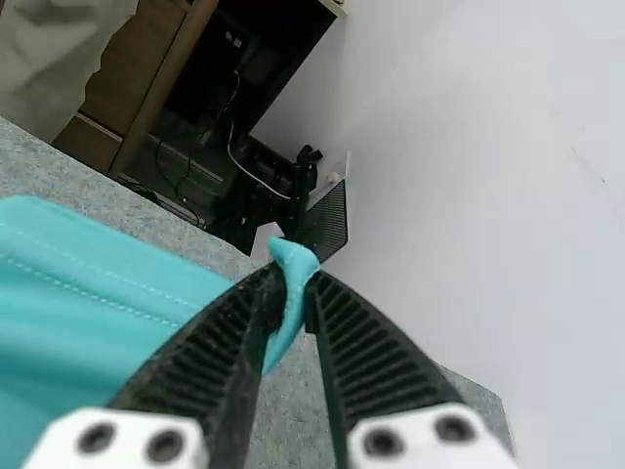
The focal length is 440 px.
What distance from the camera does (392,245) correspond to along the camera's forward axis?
40.01 inches

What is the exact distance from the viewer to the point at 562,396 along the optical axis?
54.4 centimetres

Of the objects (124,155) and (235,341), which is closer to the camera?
(235,341)

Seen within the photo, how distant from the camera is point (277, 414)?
14.13 inches

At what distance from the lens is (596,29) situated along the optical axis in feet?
2.628

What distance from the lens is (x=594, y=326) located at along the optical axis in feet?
1.824

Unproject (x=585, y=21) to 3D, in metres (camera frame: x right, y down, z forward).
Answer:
(0.526, -0.389, 0.835)

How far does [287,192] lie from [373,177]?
1.854ft

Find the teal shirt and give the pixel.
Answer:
(89, 294)

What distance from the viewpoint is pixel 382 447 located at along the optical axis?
77mm

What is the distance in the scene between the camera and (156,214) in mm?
405

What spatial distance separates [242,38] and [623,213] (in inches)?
55.69

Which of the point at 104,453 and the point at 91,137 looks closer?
the point at 104,453

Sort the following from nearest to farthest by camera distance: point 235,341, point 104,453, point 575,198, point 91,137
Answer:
point 104,453
point 235,341
point 575,198
point 91,137

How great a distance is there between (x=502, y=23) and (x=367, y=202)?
54.0cm

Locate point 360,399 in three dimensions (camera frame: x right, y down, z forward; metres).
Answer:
(0.010, 0.033, 0.087)

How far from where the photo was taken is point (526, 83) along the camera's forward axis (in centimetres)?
89.7

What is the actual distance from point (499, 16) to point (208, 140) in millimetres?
1140
